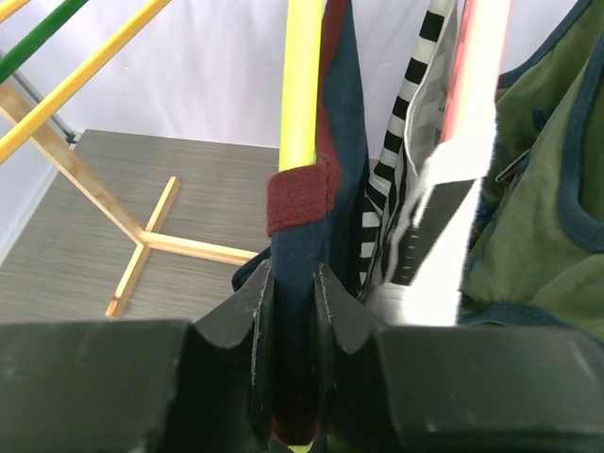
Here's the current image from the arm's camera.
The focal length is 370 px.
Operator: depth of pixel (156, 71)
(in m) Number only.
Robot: 0.628
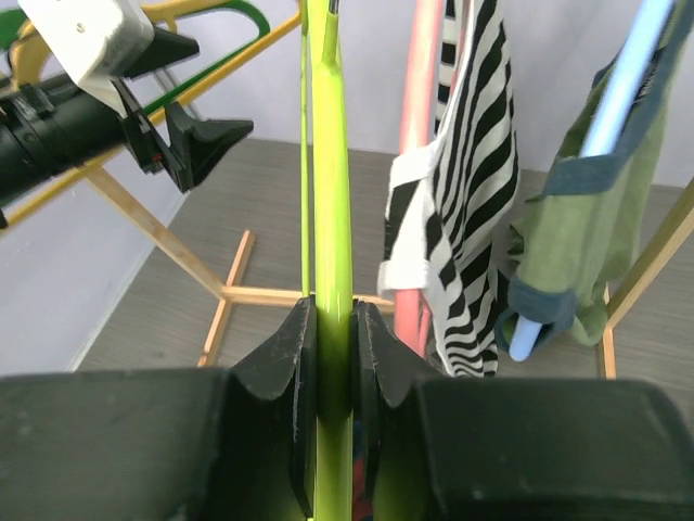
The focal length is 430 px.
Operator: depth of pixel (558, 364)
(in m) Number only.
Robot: 0.579
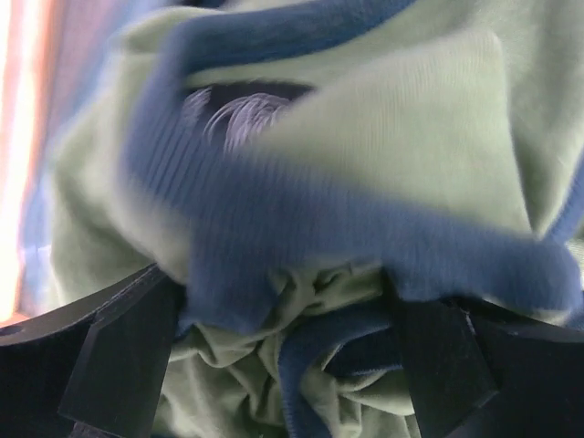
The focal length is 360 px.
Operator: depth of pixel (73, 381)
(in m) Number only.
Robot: 0.072
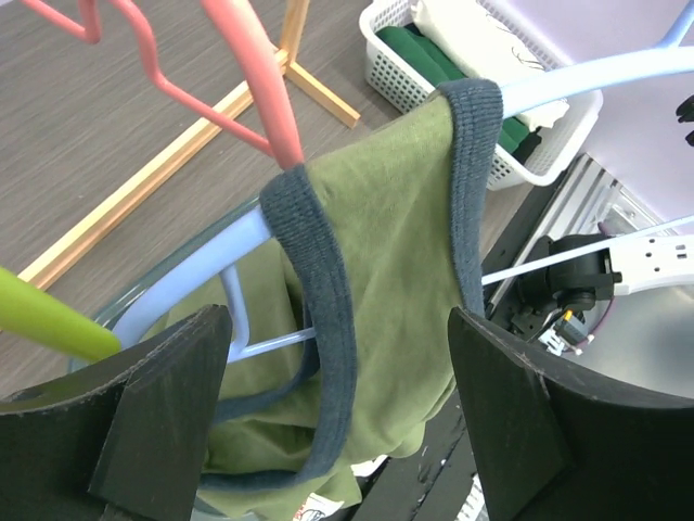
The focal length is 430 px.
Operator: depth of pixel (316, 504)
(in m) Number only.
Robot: 0.317
